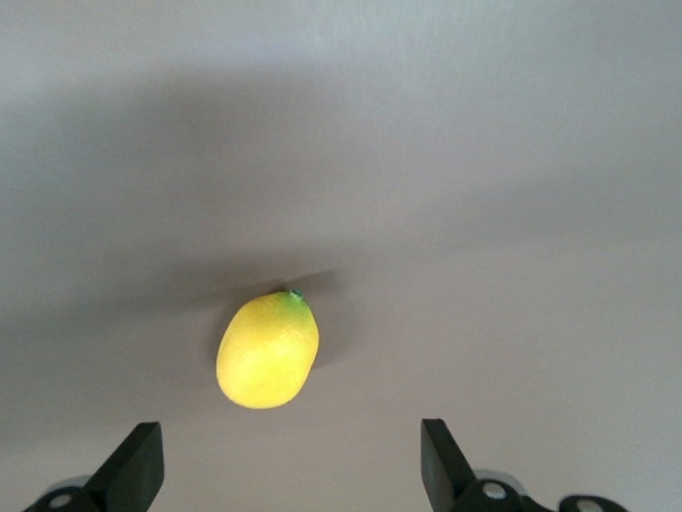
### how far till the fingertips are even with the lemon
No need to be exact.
roughly 11 cm

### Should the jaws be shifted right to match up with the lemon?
no

